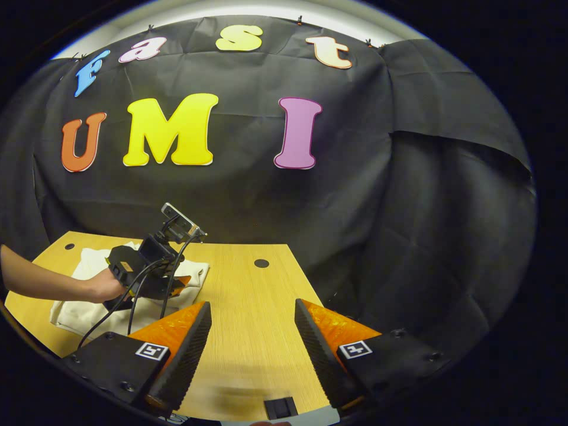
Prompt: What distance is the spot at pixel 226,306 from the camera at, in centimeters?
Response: 43.5

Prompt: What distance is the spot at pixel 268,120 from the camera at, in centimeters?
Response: 62.5

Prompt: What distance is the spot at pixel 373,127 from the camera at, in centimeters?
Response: 71.5

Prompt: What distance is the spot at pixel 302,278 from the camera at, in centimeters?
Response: 63.1

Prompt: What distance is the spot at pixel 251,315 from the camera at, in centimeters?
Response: 42.5

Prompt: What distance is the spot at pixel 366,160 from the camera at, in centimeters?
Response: 76.3

